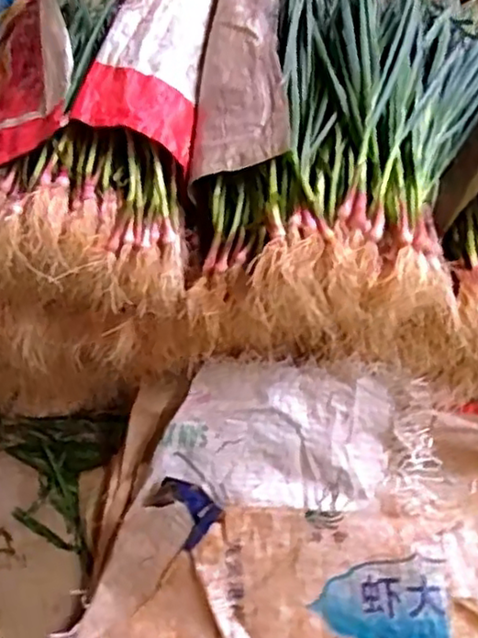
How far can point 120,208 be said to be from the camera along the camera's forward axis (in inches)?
33.80

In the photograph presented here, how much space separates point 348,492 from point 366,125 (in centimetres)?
51.1

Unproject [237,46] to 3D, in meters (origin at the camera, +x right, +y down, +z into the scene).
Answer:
(-0.004, -0.391, 0.916)

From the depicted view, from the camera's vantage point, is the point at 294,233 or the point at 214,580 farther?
the point at 214,580

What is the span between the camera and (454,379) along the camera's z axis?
3.178 feet

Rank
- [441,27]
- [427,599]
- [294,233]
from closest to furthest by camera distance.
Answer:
[294,233]
[427,599]
[441,27]

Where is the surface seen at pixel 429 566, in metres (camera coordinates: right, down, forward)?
(0.243, 0.314, 0.897)

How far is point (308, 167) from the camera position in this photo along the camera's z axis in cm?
81.8

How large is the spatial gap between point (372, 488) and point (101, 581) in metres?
0.403

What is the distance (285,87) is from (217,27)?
0.209m

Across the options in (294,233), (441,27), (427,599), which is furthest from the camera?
(441,27)

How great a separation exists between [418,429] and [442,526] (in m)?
0.129

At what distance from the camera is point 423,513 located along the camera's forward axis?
0.931 meters

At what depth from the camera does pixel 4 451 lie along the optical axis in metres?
1.141

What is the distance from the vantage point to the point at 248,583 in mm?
919

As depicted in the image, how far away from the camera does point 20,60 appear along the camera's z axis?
958 mm

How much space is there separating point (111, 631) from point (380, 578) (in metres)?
0.370

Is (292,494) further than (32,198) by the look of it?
Yes

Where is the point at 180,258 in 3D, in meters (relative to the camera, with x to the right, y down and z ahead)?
(-0.078, -0.082, 0.858)

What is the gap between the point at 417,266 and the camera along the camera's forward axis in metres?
0.783

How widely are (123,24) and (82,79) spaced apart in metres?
0.125

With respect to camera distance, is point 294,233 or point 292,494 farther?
point 292,494

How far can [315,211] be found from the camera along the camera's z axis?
2.571 feet
